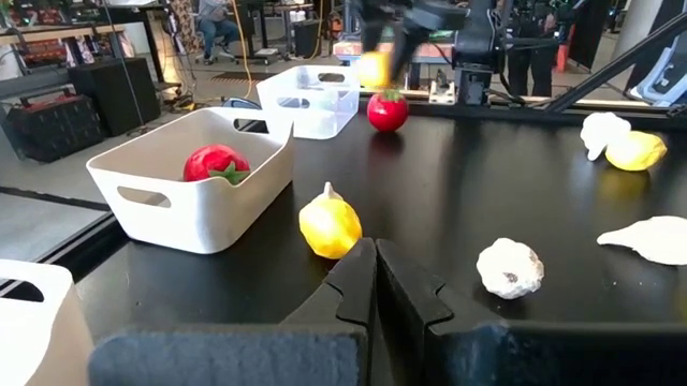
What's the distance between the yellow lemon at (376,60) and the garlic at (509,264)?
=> approx. 309mm
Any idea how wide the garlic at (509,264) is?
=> approx. 44mm
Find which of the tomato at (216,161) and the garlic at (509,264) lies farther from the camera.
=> the tomato
